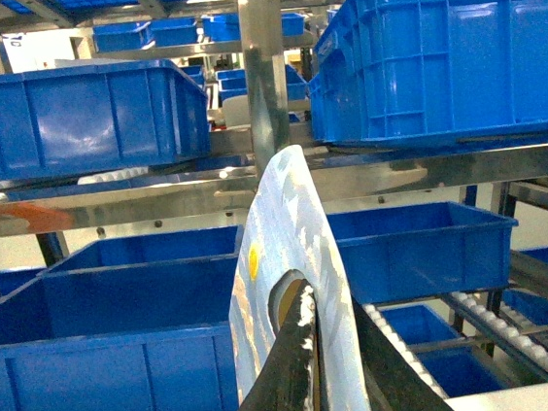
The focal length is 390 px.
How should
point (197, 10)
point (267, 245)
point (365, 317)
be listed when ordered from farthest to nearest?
point (197, 10) → point (267, 245) → point (365, 317)

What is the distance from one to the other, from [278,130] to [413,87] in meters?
0.14

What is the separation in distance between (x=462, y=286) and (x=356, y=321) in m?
1.00

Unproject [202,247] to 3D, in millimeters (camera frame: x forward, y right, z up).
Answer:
(1181, -213, -125)

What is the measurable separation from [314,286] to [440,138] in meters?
0.37

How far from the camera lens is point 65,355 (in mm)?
546

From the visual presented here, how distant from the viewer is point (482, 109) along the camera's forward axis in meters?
0.39

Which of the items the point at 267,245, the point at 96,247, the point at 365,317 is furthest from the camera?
the point at 96,247

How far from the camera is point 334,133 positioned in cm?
60.8

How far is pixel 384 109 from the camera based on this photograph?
0.40 metres

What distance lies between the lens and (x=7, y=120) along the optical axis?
2.161ft

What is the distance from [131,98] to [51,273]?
493 millimetres

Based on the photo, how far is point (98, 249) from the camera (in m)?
1.18

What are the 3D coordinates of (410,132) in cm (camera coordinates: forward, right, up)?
(39.7, 14.1, 7.5)

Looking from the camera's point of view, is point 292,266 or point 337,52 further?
point 337,52

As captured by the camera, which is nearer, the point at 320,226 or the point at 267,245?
the point at 320,226

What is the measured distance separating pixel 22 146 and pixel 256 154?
489mm

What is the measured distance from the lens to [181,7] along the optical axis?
92.6 cm

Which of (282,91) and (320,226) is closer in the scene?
(320,226)

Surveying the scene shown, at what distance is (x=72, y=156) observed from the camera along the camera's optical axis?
678 mm

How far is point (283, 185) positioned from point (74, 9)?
1.07 m

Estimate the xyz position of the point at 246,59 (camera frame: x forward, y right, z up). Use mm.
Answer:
(409, -29, 154)

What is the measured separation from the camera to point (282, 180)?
0.11 meters
